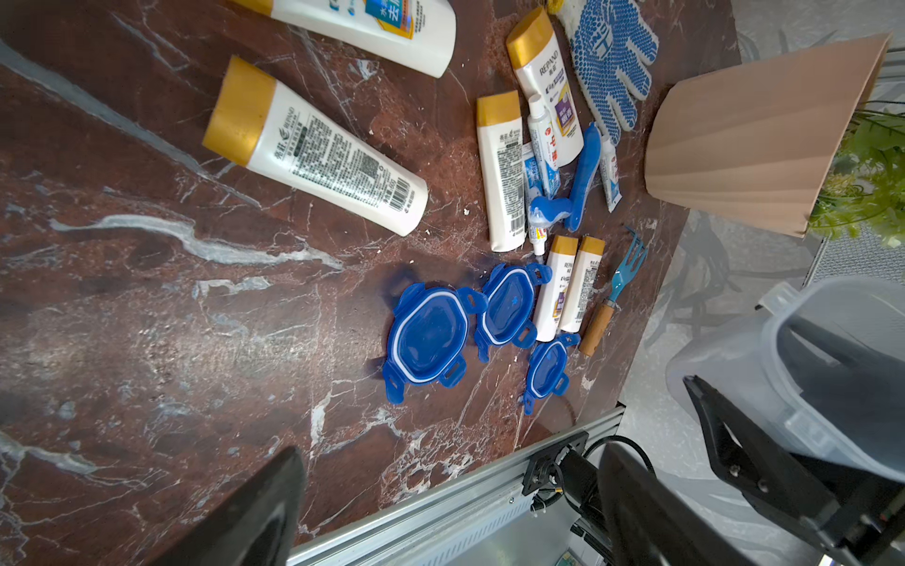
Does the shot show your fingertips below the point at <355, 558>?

no

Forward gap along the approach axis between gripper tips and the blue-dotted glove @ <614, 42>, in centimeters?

33.5

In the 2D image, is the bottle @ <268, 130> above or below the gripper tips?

above

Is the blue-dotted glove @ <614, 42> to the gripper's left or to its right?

right

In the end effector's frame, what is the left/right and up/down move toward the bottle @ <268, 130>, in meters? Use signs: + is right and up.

(-0.086, 0.080)

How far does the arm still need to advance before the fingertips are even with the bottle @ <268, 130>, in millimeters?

103

